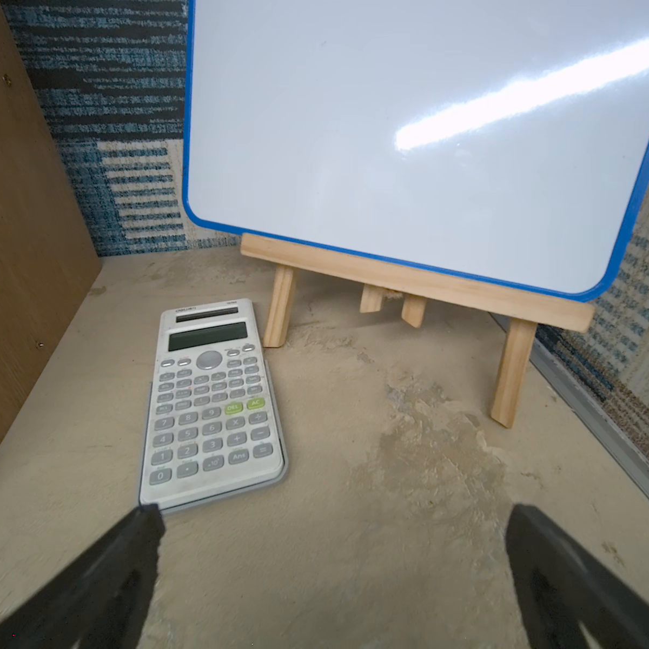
Q: For the log: distance between the calculator at (x=212, y=451) and the whiteboard at (x=446, y=136)? I need it in inches.
A: 8.8 in
Q: i need the depth for the whiteboard at (x=446, y=136)
I need it in inches.
A: 8.5 in
Q: the calculator at (x=212, y=451) broader than 1.3 in
A: yes
